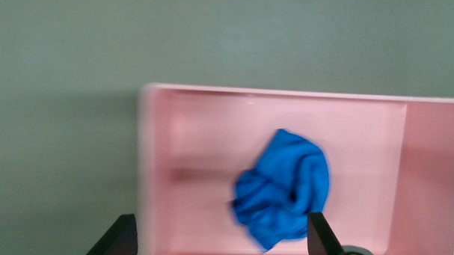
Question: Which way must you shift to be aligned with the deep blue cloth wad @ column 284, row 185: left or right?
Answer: My answer: right.

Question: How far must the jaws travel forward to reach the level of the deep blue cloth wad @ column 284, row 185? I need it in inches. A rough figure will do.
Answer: About 7 in, forward only.

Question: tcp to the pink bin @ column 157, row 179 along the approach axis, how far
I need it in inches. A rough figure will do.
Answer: It's 5 in.

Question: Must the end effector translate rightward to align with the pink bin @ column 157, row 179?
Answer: no

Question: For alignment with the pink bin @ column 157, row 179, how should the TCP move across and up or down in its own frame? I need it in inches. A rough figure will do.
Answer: The in-plane displacement from the gripper axis to the pink bin @ column 157, row 179 amounts to 3 in to the left and 1 in down.

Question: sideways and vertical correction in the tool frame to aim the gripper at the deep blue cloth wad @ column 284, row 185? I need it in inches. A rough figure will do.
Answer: The gripper should go 3 in to the right and 2 in down.

